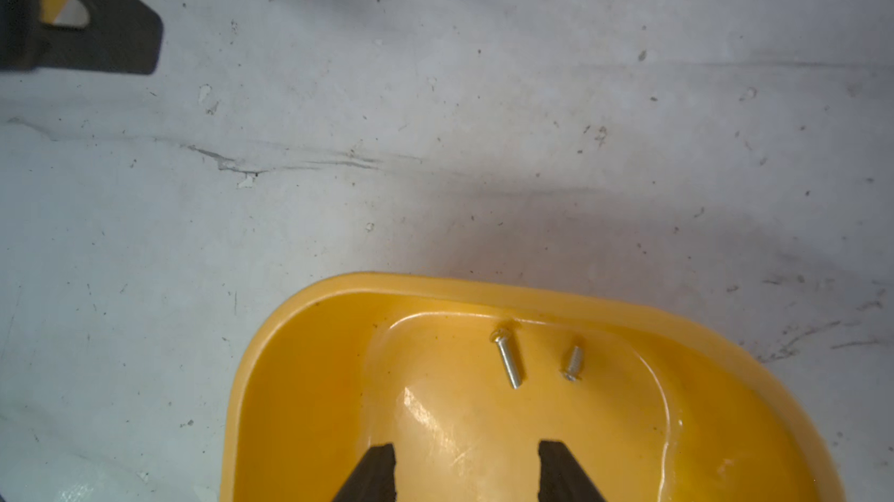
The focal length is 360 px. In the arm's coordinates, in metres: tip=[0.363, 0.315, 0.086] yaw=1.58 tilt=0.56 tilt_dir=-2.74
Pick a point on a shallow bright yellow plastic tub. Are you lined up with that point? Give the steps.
Shallow bright yellow plastic tub: at (370, 362)
Where the gripper would land: (498, 392)
Error right in the picture ≈ -0.061 m
Error up in the picture ≈ 0.009 m
Picture right, in the arm's axes = (cos(yaw), sin(yaw)) = (cos(1.58), sin(1.58)) = (-0.009, 1.000)
Picture up, in the arm's axes = (-sin(yaw), cos(yaw)) = (-1.000, -0.009)
Move = error right × picture right + error up × picture up = -0.061 × (-0.009, 1.000) + 0.009 × (-1.000, -0.009) = (-0.008, -0.061) m
Goal = tip + move = (0.363, 0.315) + (-0.008, -0.061) = (0.355, 0.254) m
Length of the move = √((-0.008)² + (-0.061)²) = 0.062 m
Lined up (within 0.02 m)? 0.062 ≥ 0.02, so no
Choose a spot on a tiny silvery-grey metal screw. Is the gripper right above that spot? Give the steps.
Tiny silvery-grey metal screw: at (502, 338)
Where the gripper would land: (498, 392)
Error right in the picture ≈ 0.002 m
Error up in the picture ≈ 0.023 m
Picture right, in the arm's axes = (cos(yaw), sin(yaw)) = (cos(1.58), sin(1.58)) = (-0.009, 1.000)
Picture up, in the arm's axes = (-sin(yaw), cos(yaw)) = (-1.000, -0.009)
Move = error right × picture right + error up × picture up = 0.002 × (-0.009, 1.000) + 0.023 × (-1.000, -0.009) = (-0.023, 0.002) m
Goal = tip + move = (0.363, 0.315) + (-0.023, 0.002) = (0.340, 0.317) m
Length of the move = √((-0.023)² + 0.002²) = 0.023 m
Lined up (within 0.02 m)? 0.023 ≥ 0.02, so no
